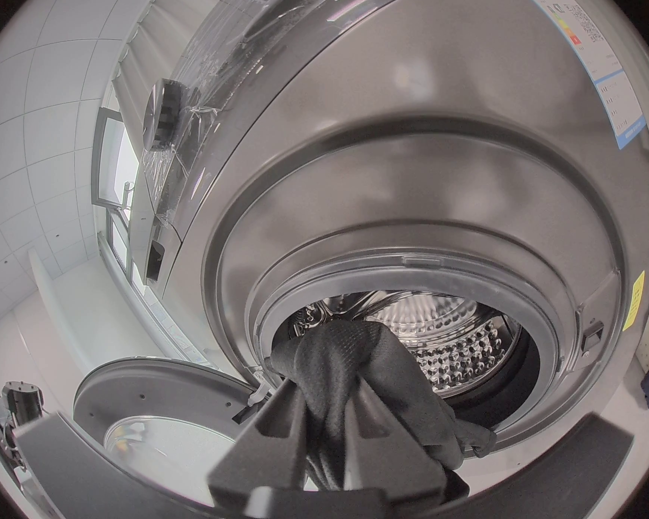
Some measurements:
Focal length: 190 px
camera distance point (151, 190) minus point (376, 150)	60 mm.
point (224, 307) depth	199 mm.
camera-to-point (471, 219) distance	83 mm.
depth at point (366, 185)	95 mm.
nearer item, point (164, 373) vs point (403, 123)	Point (403, 123).
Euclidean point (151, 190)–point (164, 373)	232 mm.
